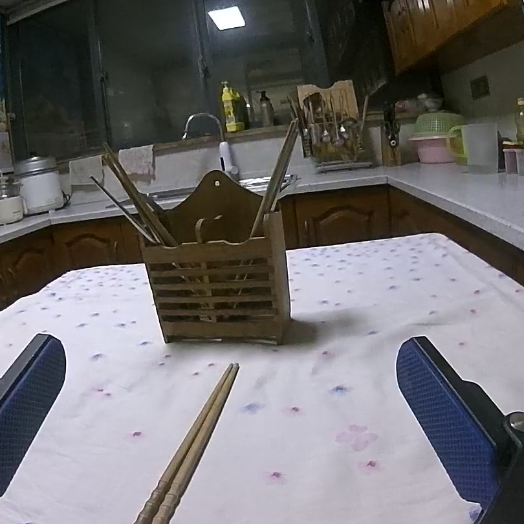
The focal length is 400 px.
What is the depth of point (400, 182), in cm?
117.3
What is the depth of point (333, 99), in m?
1.719
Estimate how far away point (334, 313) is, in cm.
45.1
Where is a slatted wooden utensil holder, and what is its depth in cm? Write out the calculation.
Position in the image: (214, 290)
Edge pixels: (207, 174), (220, 339)
Apparent span = √((220 − 207)² + (339 − 174)²) = 166 px
Actual span ≈ 18.8 cm
Depth = focal length × actual span / apparent span = 400 × 18.8 / 166 = 45.3 cm
